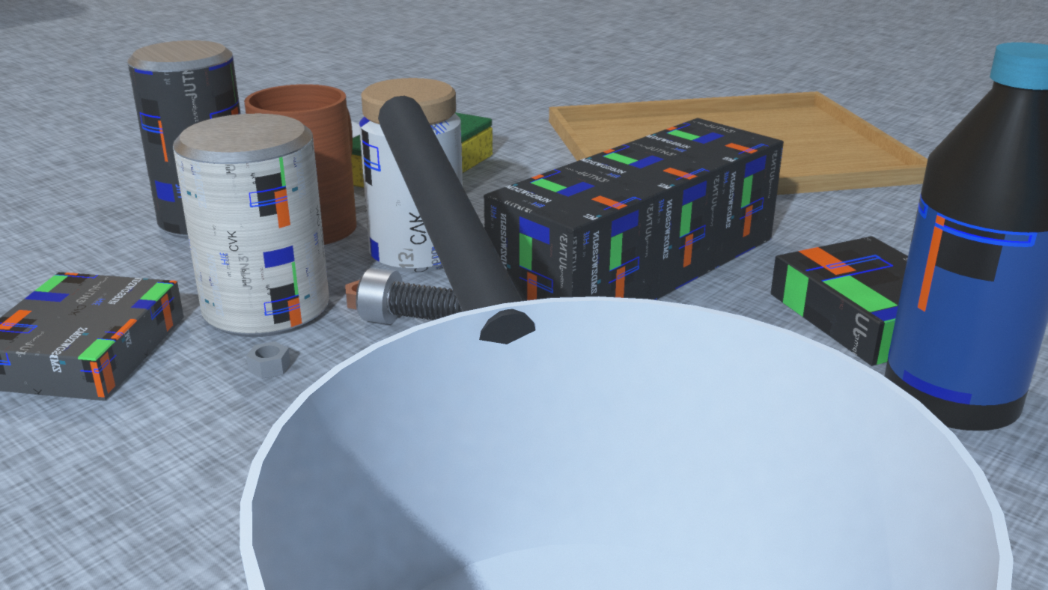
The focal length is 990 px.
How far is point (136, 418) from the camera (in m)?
0.493
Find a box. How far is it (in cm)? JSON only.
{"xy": [845, 292], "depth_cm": 55.4}
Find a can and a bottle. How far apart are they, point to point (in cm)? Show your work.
Can: at (253, 222), depth ~ 52.7 cm
Bottle: at (981, 256), depth ~ 44.5 cm
Gap across the image ~ 34.9 cm
Depth gap = 52.7 - 44.5 = 8.2 cm
Distance = sqrt(gap across the image**2 + depth gap**2) = sqrt(34.9**2 + 8.2**2) = 35.9 cm
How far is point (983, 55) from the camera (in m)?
1.132
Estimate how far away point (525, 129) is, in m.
0.894
